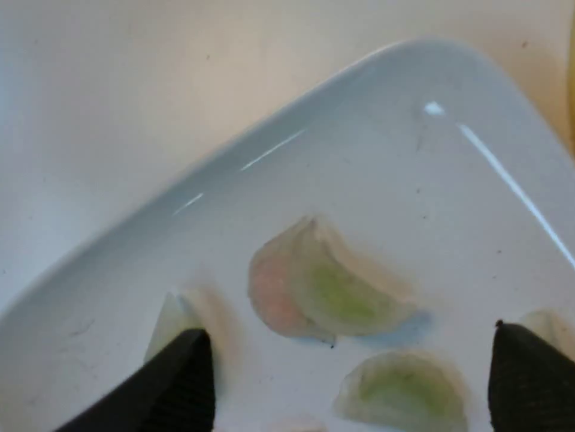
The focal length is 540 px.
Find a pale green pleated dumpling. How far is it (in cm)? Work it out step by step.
Pixel: (398, 395)
Edge pixels: (344, 379), (462, 404)
Apparent span = sqrt((462 - 344)**2 + (404 - 379)**2) = 121 px
Actual span ~ 4.4 cm
Distance = focal length * actual span / apparent span = 540 * 4.4 / 121 = 19.6 cm
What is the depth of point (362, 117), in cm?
20.5
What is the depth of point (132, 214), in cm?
22.2
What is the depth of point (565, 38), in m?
0.199
